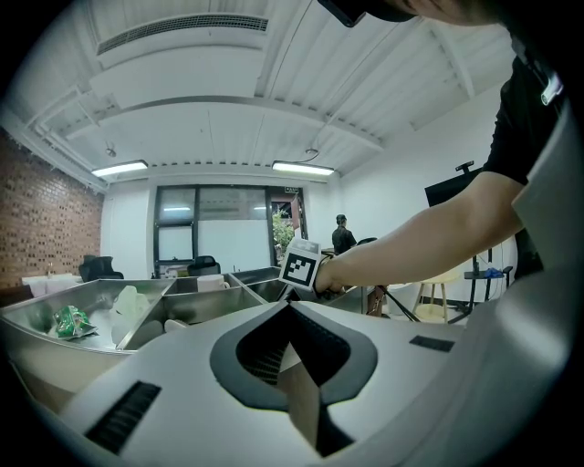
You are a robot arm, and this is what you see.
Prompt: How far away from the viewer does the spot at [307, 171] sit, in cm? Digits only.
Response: 248.1

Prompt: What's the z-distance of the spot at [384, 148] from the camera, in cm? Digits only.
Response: 225.0

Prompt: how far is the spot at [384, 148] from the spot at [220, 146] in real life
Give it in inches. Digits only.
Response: 124.8

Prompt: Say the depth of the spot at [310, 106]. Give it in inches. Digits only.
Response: 60.7

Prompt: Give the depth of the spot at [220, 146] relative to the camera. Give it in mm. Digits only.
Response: 2036

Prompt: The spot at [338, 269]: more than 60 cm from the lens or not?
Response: no

